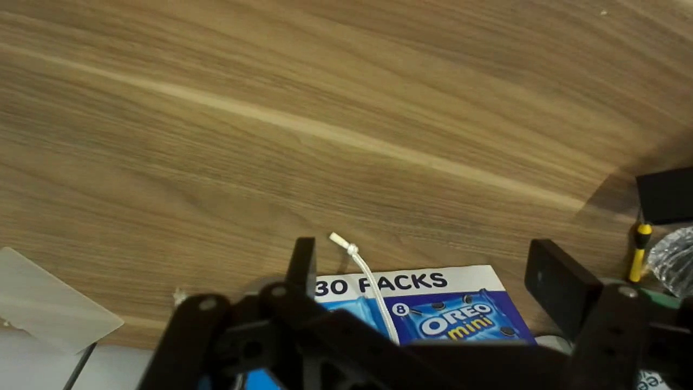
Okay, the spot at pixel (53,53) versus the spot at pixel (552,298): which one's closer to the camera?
The spot at pixel (552,298) is in front.
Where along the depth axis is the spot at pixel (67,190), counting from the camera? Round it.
Its depth is about 34 centimeters.
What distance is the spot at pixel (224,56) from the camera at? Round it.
29 centimeters, roughly.
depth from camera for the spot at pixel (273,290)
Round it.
The camera is 11 centimeters from the spot at pixel (273,290).
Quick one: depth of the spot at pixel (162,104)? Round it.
It's roughly 30 centimeters from the lens.
